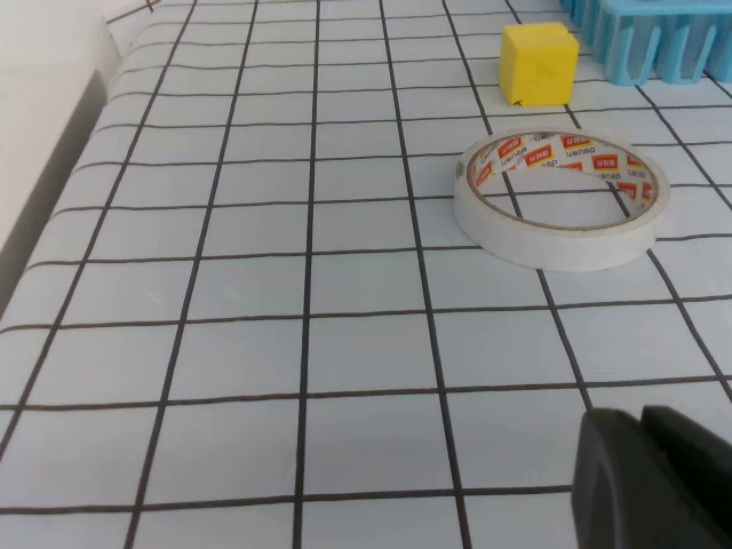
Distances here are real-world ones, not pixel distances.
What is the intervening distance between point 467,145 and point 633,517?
32.6 centimetres

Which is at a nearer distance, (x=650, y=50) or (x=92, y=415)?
(x=92, y=415)

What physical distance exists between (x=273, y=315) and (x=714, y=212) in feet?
0.701

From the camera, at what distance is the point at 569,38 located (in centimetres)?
40.5

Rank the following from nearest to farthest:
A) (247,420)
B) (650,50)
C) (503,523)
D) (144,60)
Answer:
(503,523), (247,420), (650,50), (144,60)

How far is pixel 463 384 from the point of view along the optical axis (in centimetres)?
25.3

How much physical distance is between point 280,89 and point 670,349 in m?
0.293

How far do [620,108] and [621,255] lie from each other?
0.158 m

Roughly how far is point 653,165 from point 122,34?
485mm

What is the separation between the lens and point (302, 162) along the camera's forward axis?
37.7 cm

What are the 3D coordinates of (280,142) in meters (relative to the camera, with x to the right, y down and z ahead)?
(-0.050, -0.079, 0.396)

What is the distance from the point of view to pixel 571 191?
349 mm

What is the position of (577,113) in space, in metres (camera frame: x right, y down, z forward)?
(0.123, -0.099, 0.414)

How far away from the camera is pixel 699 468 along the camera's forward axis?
3.66 inches

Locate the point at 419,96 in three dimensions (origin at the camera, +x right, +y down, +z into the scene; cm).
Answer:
(3.2, -11.6, 43.8)

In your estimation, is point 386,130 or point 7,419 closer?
point 7,419

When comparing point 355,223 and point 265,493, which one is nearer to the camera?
point 265,493

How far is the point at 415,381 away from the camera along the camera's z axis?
0.833 ft

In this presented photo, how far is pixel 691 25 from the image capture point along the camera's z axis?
0.414m

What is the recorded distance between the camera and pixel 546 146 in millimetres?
361

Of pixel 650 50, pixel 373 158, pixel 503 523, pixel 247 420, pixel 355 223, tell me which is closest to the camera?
pixel 503 523

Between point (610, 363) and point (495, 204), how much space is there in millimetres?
111

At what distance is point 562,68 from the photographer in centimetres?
40.6
